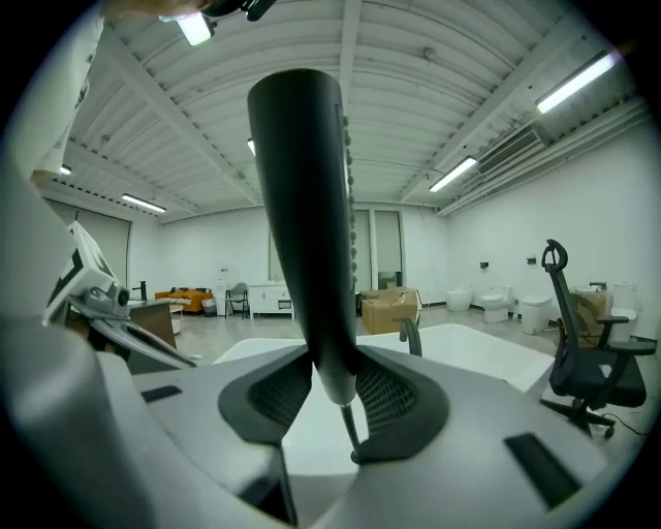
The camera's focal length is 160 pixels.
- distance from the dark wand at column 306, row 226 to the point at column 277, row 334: 9 ft.
